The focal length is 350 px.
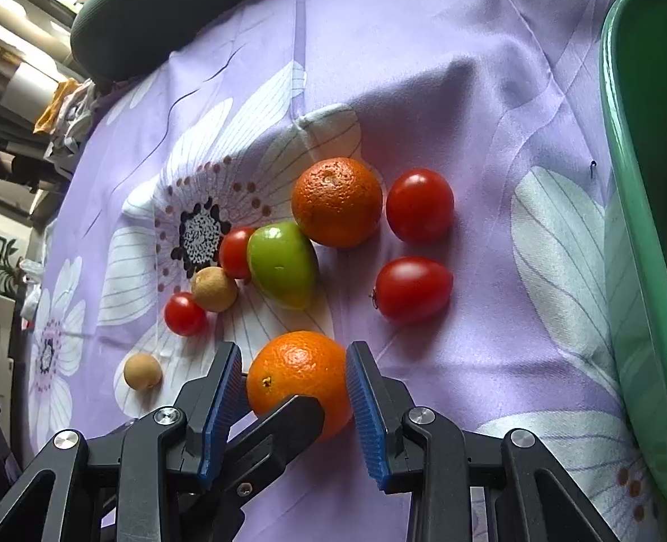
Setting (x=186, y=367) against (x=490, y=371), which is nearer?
(x=490, y=371)

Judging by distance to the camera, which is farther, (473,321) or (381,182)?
(381,182)

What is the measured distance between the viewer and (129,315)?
22.3 centimetres

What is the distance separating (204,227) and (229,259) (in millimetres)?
43

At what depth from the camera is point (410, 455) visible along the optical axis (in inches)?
2.85

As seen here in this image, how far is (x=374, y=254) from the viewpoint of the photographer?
16.4 centimetres

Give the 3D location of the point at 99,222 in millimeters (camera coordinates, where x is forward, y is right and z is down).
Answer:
(333, -268, -55)

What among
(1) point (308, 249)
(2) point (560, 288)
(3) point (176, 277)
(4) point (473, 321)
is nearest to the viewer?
(2) point (560, 288)

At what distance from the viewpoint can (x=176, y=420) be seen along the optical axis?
0.238ft

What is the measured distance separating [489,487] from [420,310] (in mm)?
72

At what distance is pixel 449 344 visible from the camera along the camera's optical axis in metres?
0.125

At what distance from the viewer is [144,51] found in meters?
0.438

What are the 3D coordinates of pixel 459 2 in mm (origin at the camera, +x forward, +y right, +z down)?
(174, 93, -181)

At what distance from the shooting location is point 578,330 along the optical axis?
84 millimetres

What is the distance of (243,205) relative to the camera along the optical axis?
200mm

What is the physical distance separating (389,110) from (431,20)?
10.7 centimetres

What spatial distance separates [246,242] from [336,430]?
0.346 feet

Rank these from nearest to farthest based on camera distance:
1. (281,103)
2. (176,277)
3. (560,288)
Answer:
1. (560,288)
2. (281,103)
3. (176,277)

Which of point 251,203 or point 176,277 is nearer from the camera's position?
point 251,203

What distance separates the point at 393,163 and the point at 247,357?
0.125 metres

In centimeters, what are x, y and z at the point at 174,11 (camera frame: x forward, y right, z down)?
(38.5, -23.3, -40.3)

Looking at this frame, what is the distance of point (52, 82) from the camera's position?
74.1cm

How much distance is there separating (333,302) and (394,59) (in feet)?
0.467
